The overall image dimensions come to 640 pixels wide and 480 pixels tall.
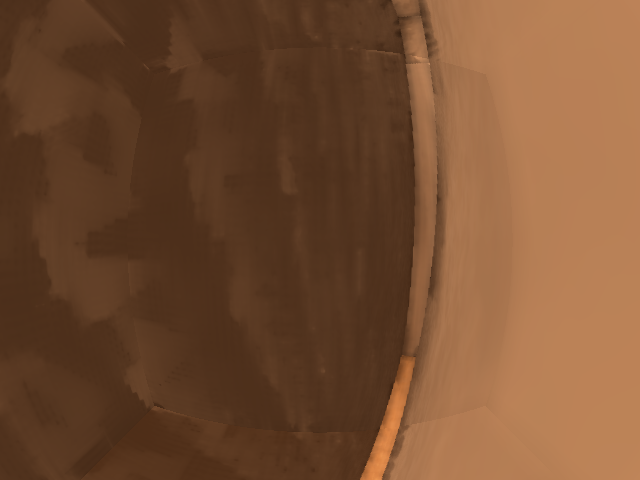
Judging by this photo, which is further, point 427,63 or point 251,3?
point 427,63

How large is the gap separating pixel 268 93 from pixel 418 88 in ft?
3.939

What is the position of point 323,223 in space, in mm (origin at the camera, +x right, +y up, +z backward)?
(3, 13, -188)

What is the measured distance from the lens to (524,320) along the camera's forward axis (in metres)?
0.063

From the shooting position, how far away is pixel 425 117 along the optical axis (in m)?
1.028

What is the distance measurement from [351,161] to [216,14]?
0.620 feet

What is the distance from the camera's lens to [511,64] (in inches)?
2.44

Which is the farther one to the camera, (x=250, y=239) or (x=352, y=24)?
(x=352, y=24)

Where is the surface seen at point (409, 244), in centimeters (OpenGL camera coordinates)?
(39.6, -2.0, -103.7)

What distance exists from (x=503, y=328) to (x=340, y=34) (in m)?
0.285

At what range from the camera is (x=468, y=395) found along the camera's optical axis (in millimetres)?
107

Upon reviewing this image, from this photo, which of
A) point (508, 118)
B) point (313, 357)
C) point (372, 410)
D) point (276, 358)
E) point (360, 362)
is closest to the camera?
point (508, 118)

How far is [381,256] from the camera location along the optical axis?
0.422 meters

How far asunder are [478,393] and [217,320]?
0.135 m

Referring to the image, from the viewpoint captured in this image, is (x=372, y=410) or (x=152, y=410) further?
(x=372, y=410)

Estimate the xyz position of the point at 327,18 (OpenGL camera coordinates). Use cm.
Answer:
(0.7, 20.8, -16.4)

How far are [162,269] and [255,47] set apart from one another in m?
0.114

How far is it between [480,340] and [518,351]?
62 mm

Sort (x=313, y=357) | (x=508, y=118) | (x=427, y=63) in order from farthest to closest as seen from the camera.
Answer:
(x=427, y=63), (x=313, y=357), (x=508, y=118)

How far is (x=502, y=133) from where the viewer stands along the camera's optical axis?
0.309ft

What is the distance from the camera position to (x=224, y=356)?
3.91 inches

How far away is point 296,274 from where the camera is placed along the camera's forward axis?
0.513ft

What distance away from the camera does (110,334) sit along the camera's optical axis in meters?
0.052
